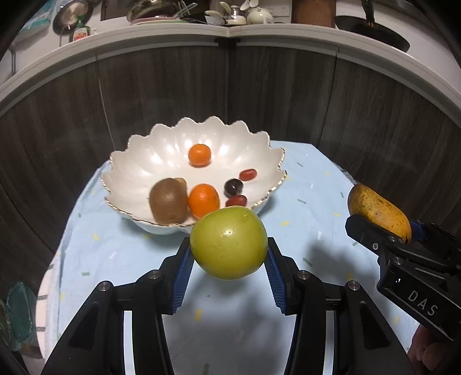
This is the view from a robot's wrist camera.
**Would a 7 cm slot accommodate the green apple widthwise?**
yes

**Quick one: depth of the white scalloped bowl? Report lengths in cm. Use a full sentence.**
The distance from the camera to the white scalloped bowl is 32.0 cm.

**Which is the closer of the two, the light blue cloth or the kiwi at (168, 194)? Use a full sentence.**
Looking at the light blue cloth and the kiwi at (168, 194), what sits nearer the lens is the light blue cloth.

